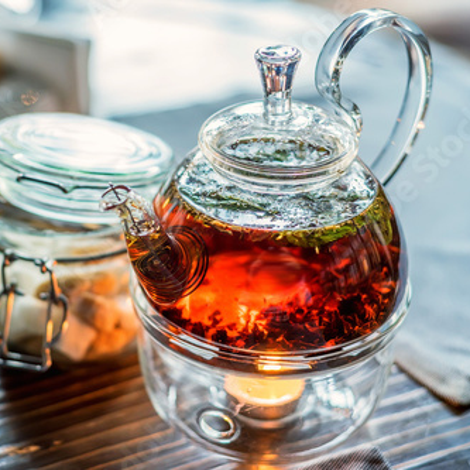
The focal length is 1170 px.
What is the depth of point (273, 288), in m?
0.512
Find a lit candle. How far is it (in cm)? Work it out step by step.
Location: (264, 394)
Edges: (226, 391), (299, 397)
Size in pixels = √((299 - 226)² + (397 - 391)²) = 73 px
Physical size ≈ 3.5 cm
Distance from the camera = focal length · physical size / size in pixels = 1170 · 3.5 / 73 = 56.1 cm
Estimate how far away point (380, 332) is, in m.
0.540
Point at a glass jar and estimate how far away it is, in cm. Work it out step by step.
Location: (59, 237)
Edges: (43, 370), (74, 116)
Size in pixels = √((74 - 43)² + (370 - 116)²) = 256 px
Physical size ≈ 13.4 cm
Distance from the camera = focal length · physical size / size in pixels = 1170 · 13.4 / 256 = 61.2 cm
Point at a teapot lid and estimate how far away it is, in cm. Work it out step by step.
Location: (278, 133)
Edges: (203, 123), (356, 143)
Size in pixels = √((356 - 203)² + (143 - 123)²) = 154 px
Physical size ≈ 7.0 cm
Distance from the camera = focal length · physical size / size in pixels = 1170 · 7.0 / 154 = 53.2 cm
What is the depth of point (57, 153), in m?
0.598
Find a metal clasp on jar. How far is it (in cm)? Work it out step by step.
Location: (7, 318)
Edges: (20, 367), (31, 258)
Size in pixels = √((31 - 20)² + (367 - 258)²) = 110 px
Physical size ≈ 5.8 cm
Distance from the camera = focal length · physical size / size in pixels = 1170 · 5.8 / 110 = 61.7 cm
